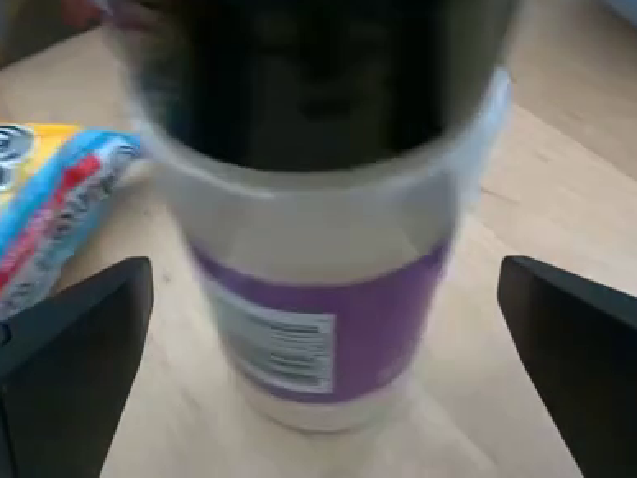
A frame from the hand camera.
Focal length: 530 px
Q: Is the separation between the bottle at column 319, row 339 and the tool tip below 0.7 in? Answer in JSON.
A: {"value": false}
